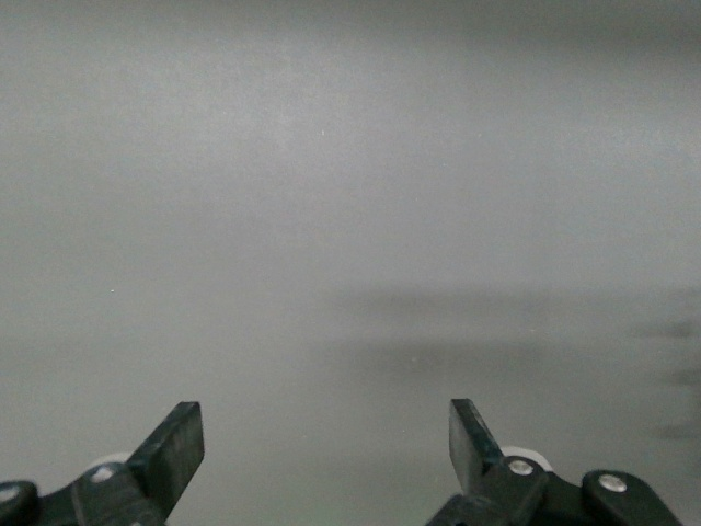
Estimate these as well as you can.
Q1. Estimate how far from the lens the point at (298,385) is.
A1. 56.2 cm.

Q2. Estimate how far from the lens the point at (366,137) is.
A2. 50.4 cm.

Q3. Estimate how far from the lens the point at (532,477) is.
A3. 10.1 cm.

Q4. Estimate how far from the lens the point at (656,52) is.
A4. 48.6 cm.

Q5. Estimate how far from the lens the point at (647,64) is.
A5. 48.9 cm.

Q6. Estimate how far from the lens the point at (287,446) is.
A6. 57.8 cm.

